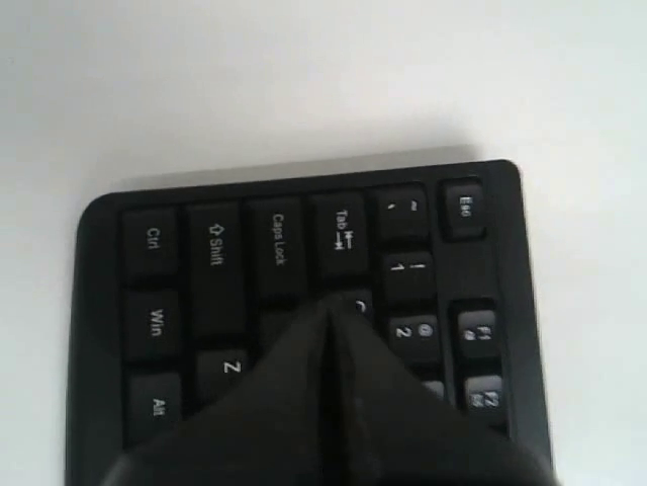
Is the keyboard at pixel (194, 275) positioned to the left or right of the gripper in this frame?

left

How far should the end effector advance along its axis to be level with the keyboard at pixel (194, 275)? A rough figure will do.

approx. 3 cm

